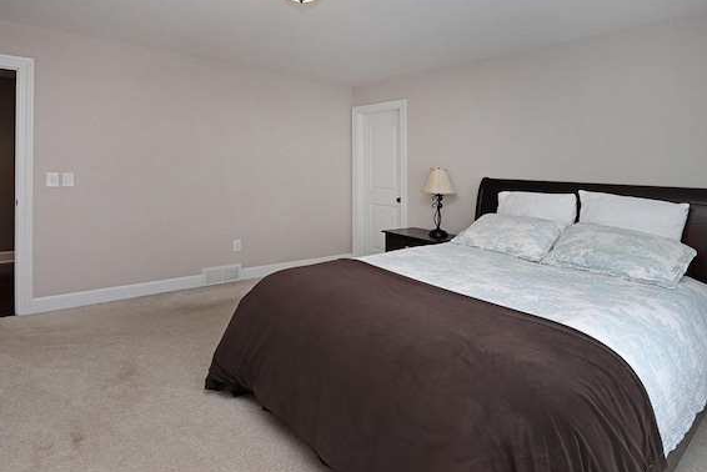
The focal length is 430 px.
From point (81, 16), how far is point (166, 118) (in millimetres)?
1100

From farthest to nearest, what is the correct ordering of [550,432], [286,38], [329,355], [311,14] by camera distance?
[286,38] > [311,14] > [329,355] > [550,432]

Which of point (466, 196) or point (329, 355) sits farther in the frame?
point (466, 196)

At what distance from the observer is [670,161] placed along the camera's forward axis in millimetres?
2878

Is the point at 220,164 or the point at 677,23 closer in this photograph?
the point at 677,23

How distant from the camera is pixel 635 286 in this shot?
2180 mm

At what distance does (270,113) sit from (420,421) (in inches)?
163

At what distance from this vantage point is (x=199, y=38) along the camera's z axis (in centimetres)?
356

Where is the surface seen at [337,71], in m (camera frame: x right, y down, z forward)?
(-0.17, -1.77, 4.65)

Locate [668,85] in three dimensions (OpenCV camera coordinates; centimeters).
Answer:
(208, -99, 286)

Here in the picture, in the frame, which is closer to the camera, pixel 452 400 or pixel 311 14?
pixel 452 400

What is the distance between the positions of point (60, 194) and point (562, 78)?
4.24 metres

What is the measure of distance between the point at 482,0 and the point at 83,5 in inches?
105

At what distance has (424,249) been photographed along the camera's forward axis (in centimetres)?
315

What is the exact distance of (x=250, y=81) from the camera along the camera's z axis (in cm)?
461

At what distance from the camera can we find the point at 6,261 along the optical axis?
5.70 meters

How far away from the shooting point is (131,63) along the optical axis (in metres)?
3.87

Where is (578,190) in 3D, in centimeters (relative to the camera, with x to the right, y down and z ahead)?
(168, -34, 324)

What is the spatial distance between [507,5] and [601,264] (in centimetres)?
169

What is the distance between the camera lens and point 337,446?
5.27 feet

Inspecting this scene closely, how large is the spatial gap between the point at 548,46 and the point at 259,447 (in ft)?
11.6

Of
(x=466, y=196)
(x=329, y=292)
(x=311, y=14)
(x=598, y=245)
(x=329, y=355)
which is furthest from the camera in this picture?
(x=466, y=196)

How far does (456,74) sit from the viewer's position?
13.8ft
